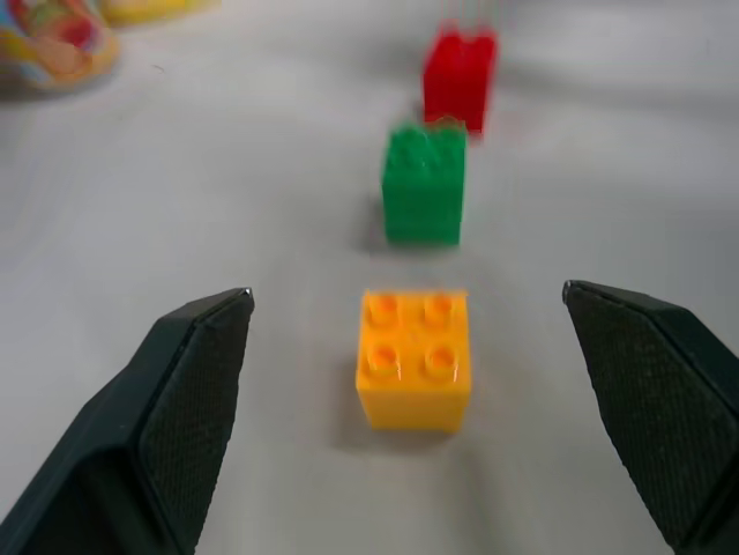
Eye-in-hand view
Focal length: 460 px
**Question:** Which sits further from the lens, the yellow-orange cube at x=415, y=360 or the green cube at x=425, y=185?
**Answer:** green cube

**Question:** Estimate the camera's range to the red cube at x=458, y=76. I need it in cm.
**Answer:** 20.3

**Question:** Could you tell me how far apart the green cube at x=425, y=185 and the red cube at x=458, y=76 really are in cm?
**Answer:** 7.1

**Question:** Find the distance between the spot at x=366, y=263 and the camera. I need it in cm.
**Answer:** 18.6

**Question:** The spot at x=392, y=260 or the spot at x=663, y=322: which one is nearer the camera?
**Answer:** spot at x=663, y=322

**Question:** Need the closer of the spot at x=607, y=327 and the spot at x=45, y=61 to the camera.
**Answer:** spot at x=607, y=327

